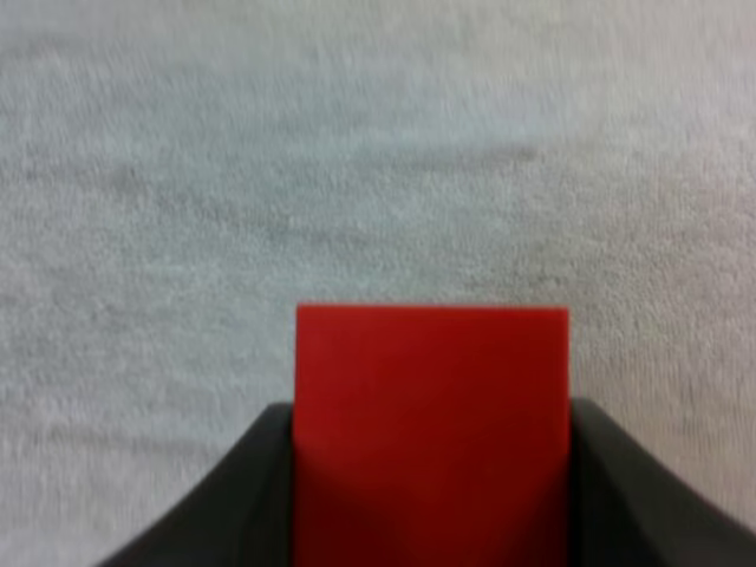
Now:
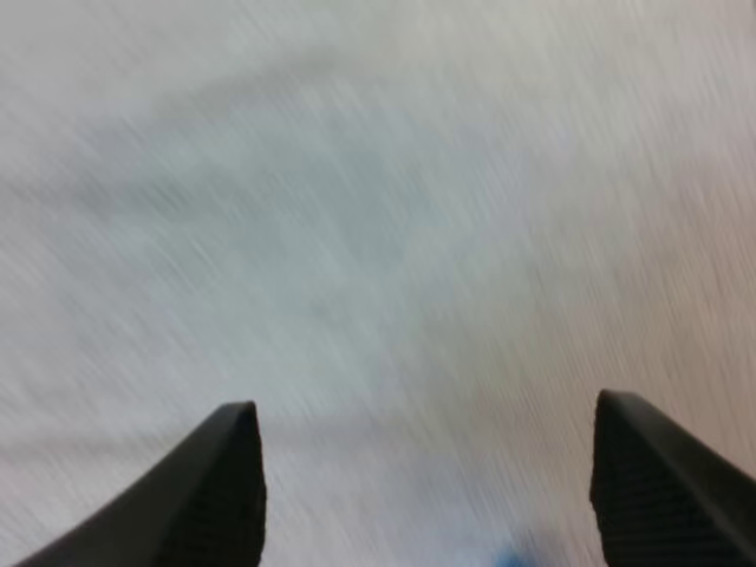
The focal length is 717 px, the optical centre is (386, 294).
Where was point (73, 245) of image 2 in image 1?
[233, 250]
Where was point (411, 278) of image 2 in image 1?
hidden
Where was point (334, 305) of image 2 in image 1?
hidden
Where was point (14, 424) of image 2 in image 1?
[143, 419]
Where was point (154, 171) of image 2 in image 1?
[326, 194]
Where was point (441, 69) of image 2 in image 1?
[630, 154]
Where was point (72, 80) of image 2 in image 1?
[260, 82]
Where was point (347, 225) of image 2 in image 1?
[509, 290]
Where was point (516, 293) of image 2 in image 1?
[664, 396]
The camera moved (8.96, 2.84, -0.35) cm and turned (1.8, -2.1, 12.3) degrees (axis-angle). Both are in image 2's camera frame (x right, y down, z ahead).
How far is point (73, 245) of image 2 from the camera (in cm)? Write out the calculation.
In image 1: (233, 250)
Lens distortion: small
Corrected for the turn = (233, 250) rotated by (-1.8, 2.1, -12.3) degrees = (257, 303)
Parallax in x = 257 - 73 = 184 px
Pixels from centre = 257 - 386 = -129 px
Depth = (focal length * move right - pixels from centre * move ahead) / parallax = (717 * 8.96 - (-129) * (-0.35)) / 184 = (6424.32 - 45.15) / 184 = 6379.17 / 184 = 34.7 cm
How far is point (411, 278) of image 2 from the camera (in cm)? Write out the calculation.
In image 1: hidden, so can't triangulate
Depth ~ 34.1 cm
